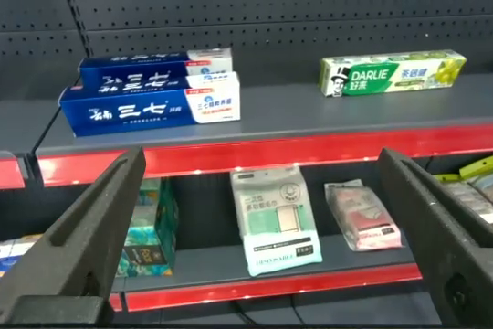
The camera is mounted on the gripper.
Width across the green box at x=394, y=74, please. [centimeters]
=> about 6.1 cm
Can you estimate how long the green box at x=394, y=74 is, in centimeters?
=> about 22.7 cm
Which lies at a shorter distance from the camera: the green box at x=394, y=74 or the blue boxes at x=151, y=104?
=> the blue boxes
